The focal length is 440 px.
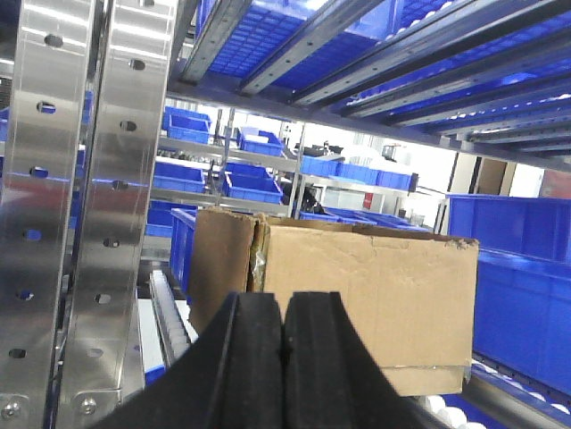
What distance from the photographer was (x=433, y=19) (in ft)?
2.15

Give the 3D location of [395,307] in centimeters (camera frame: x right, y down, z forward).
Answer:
(15.0, 14.1, 55.4)

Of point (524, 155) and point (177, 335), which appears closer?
point (177, 335)

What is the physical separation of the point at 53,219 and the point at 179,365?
0.29m

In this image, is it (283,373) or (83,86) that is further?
(83,86)

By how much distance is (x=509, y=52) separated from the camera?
0.73m

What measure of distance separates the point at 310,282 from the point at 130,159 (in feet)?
0.83

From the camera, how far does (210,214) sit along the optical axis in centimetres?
67.4

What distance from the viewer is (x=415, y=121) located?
3.485ft

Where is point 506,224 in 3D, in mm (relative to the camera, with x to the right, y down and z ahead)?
(538, 71, 1039)

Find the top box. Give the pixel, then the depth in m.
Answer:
(358,296), 0.533 m

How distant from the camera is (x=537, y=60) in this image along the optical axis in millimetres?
711

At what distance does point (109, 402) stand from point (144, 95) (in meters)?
0.26

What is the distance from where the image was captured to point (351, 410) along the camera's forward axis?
71 millimetres

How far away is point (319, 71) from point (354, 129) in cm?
23.2

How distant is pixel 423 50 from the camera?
0.72 m

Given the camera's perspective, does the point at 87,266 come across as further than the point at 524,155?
No

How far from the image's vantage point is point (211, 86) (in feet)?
3.21
